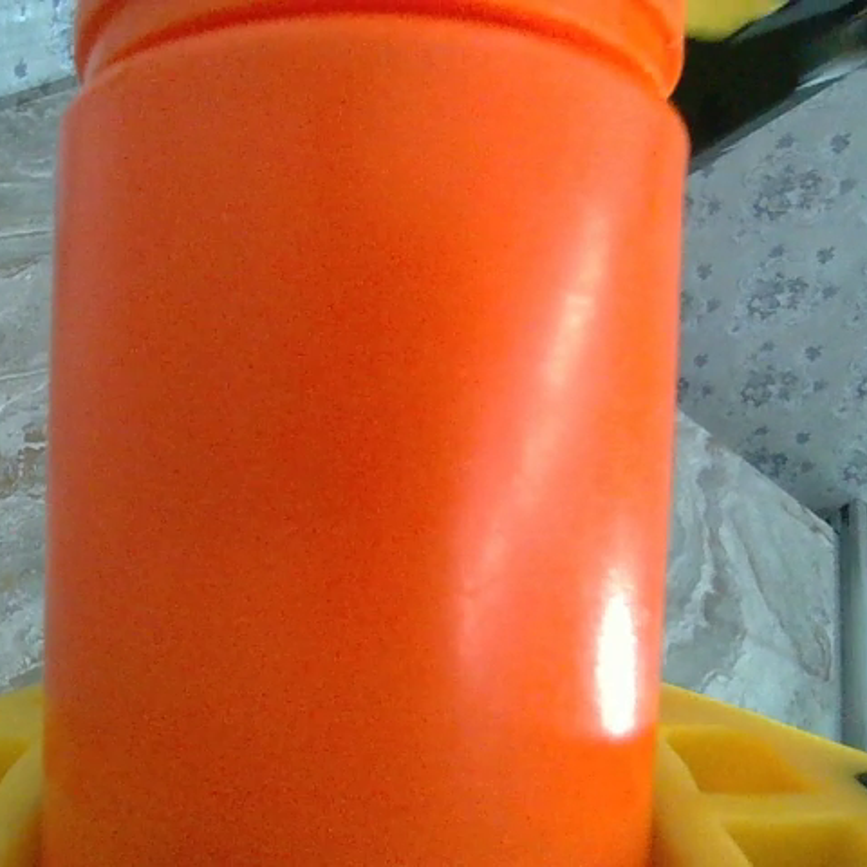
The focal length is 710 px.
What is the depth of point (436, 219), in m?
0.05
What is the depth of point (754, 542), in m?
0.55
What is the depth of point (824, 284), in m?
0.57
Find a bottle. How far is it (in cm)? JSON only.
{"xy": [354, 452], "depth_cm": 4.8}
